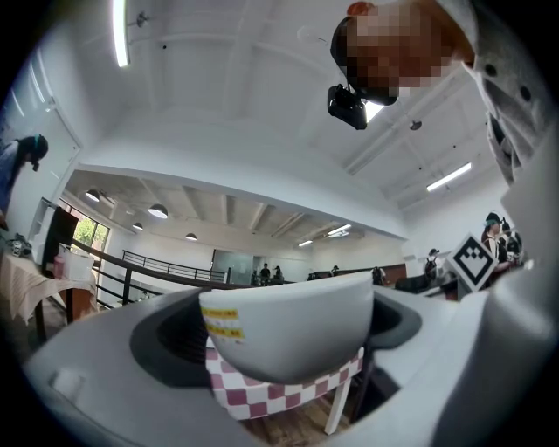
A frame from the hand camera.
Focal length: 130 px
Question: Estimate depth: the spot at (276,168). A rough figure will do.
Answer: ~2.0 m

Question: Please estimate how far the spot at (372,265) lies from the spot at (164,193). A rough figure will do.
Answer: ~8.8 m

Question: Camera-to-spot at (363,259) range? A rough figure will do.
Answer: ~5.0 m

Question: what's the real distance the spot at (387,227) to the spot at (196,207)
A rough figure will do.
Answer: ~6.8 m

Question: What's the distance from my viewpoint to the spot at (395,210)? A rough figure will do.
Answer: ~3.4 m

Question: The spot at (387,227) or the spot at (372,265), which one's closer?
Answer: The spot at (387,227)

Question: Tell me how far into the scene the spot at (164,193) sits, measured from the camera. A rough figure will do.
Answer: ~4.1 m

